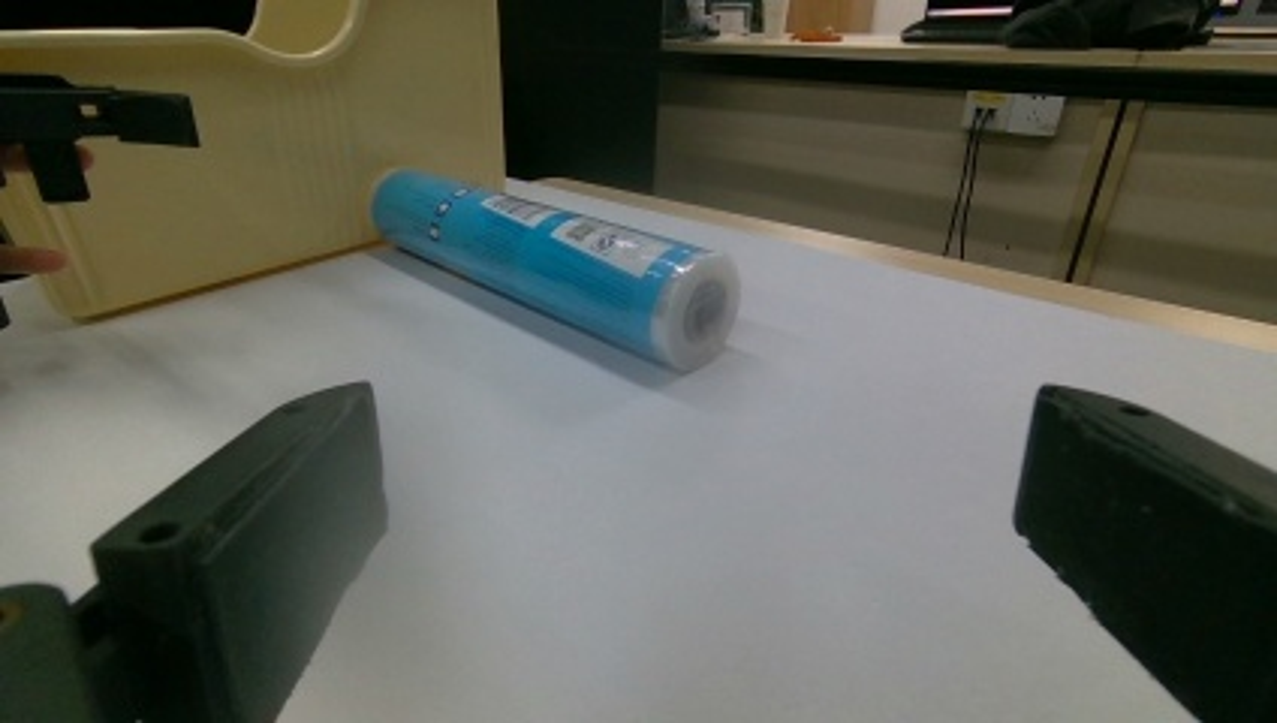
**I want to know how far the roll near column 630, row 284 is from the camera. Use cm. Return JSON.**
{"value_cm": 31.2}

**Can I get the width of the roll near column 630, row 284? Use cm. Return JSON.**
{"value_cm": 5.5}

